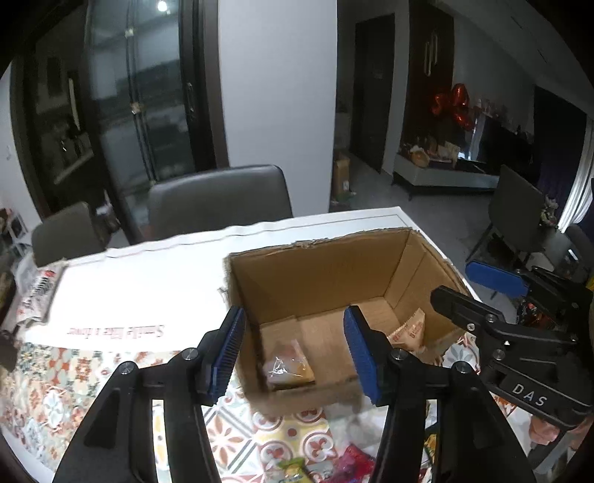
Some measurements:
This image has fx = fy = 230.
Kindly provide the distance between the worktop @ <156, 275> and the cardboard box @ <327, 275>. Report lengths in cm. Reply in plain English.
The real-world distance between the worktop @ <156, 275> and the cardboard box @ <327, 275> is approximately 35.3 centimetres.

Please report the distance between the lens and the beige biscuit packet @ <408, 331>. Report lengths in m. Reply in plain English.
Relative to the camera, the beige biscuit packet @ <408, 331> sits at a depth of 0.233 metres.

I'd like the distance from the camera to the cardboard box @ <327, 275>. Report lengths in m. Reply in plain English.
The distance between the lens and the cardboard box @ <327, 275> is 0.283 metres.

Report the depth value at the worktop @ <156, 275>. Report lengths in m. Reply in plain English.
The depth of the worktop @ <156, 275> is 0.412 metres.

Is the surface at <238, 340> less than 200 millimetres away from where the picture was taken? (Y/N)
Y

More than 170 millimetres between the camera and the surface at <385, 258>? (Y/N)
Y

